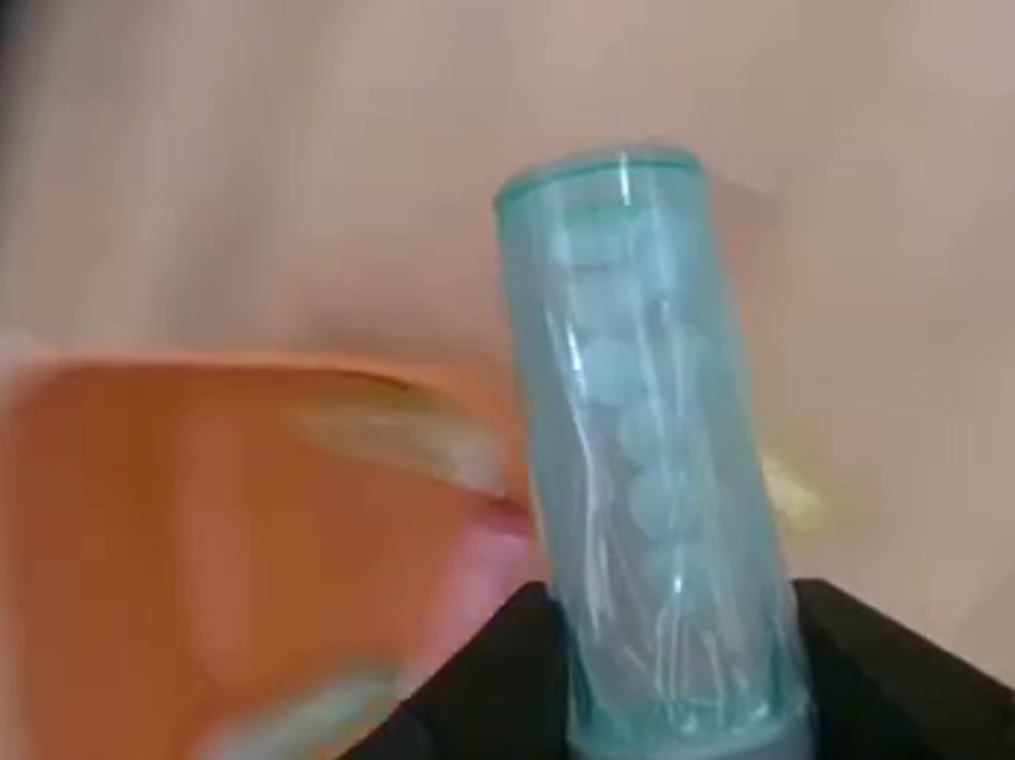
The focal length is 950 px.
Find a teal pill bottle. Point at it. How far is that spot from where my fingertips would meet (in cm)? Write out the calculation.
Where the fingertips would meet: at (687, 636), depth ≈ 10.9 cm
Teal pill bottle: at (643, 450), depth ≈ 9.1 cm
Forward = object depth - fingertip depth = 9.1 - 10.9 = -1.8 cm
Right of the fingertips ≈ -0.6 cm
Down from the fingertips ≈ -2.1 cm
Distance = √(forward² + right² + down²) = √((-1.8)² + (-0.6)² + (-2.1)²) = 2.8 cm
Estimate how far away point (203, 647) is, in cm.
31.3
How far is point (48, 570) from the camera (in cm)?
24.5
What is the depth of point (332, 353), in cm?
28.0
